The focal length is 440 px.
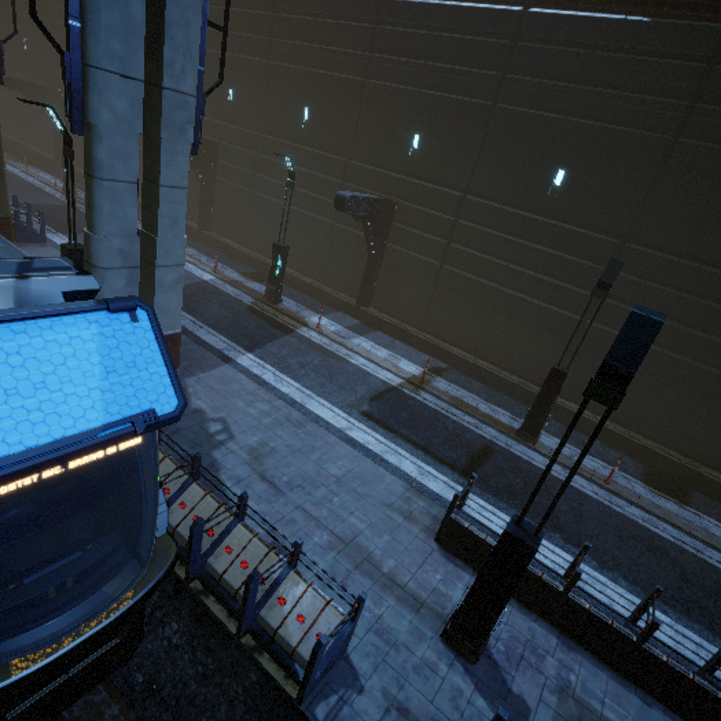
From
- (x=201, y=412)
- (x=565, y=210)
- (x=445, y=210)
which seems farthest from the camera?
(x=445, y=210)

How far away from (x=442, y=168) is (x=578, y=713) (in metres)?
17.4

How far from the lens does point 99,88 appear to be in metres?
7.95

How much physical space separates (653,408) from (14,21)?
25033 millimetres

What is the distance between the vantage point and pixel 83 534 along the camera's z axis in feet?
18.3

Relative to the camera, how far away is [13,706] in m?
4.62

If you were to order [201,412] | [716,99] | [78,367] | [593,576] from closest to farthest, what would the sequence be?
[78,367]
[593,576]
[201,412]
[716,99]

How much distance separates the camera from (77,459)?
405 cm

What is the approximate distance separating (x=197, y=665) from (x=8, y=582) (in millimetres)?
2858

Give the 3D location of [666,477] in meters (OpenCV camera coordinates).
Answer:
(9.47, 3.62, 13.45)

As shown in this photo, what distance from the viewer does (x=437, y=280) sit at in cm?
1902

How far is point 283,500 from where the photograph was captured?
8749mm

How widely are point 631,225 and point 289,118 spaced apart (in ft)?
53.0

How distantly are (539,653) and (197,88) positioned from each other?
12.7m

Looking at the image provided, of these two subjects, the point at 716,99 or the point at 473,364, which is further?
the point at 473,364

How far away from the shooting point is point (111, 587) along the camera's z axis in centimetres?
471

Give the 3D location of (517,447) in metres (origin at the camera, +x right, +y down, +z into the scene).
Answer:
(4.62, 2.56, 12.88)

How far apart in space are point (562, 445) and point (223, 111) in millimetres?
25895

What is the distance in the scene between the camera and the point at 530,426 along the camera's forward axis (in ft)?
42.8

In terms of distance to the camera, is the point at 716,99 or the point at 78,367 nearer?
the point at 78,367

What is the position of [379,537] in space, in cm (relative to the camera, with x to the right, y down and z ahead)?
(38, 347, 849)

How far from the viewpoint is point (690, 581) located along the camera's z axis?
31.2 feet
